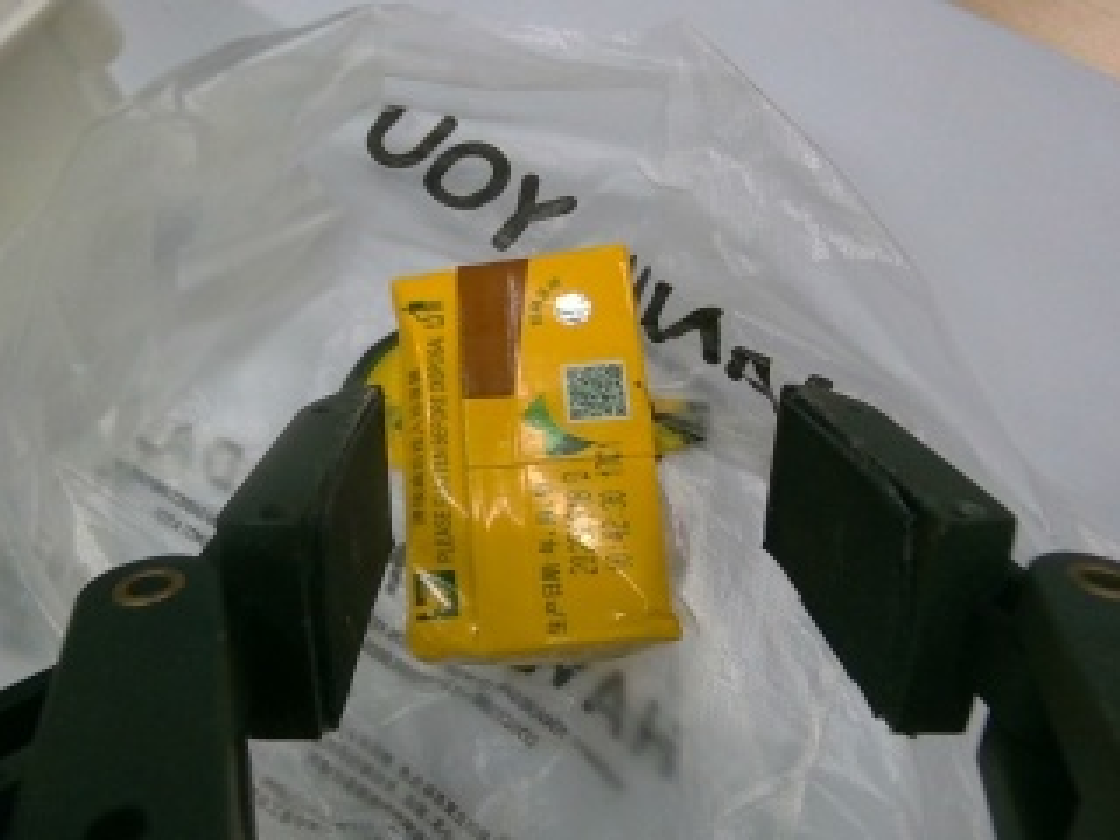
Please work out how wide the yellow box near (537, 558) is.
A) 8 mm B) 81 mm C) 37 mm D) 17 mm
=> C) 37 mm
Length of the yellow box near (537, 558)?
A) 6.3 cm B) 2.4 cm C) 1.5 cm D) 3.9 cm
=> A) 6.3 cm
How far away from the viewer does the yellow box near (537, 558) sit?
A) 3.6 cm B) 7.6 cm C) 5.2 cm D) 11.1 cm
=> D) 11.1 cm
